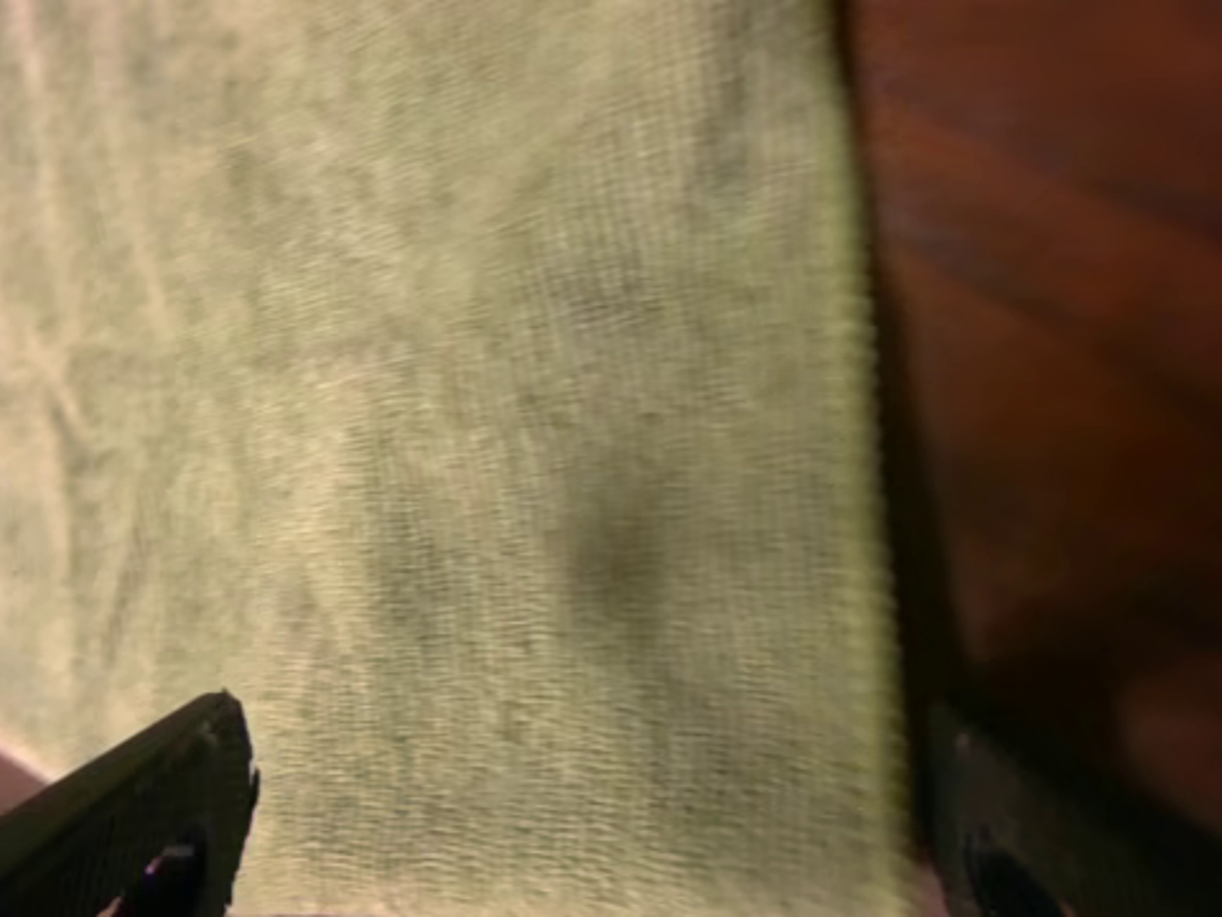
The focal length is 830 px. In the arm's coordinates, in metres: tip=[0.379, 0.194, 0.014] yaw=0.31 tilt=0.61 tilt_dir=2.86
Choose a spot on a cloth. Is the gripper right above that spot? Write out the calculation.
Cloth: at (337, 332)
Where the gripper would land: (666, 685)
Error right in the image ≈ -0.064 m
Error up in the image ≈ 0.050 m
Image right, in the arm's axes = (cos(yaw), sin(yaw)) = (cos(0.31), sin(0.31)) = (0.952, 0.305)
Image up, in the arm's axes = (-sin(yaw), cos(yaw)) = (-0.305, 0.952)
Move = error right * image right + error up * image up = -0.064 * (0.952, 0.305) + 0.050 * (-0.305, 0.952) = (-0.076, 0.028) m
Target = tip + move = (0.379, 0.194) + (-0.076, 0.028) = (0.303, 0.222) m
Distance to move = sqrt((-0.076)^2 + 0.028^2) = 0.081 m
Lined up (within 0.02 m)? 0.081 >= 0.02, so no
